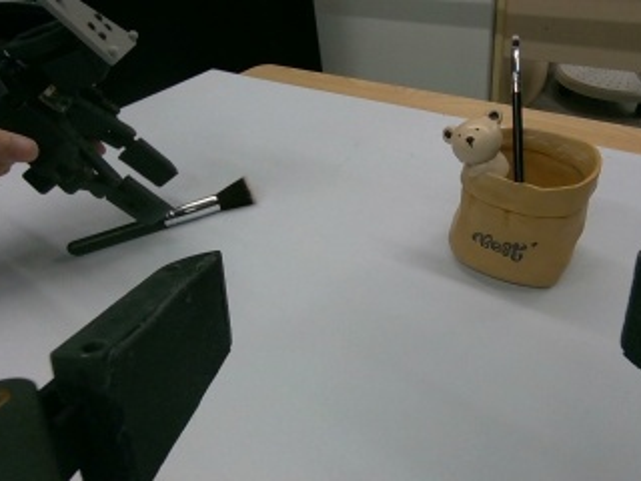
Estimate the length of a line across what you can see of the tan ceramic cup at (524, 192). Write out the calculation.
True span ≈ 9.7 cm
Edge pixels: (500, 279), (542, 132)
Span in the image = √((542 - 500)² + (279 - 132)²) = 153 px
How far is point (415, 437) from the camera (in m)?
0.208
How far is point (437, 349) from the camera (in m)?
0.245
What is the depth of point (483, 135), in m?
0.231
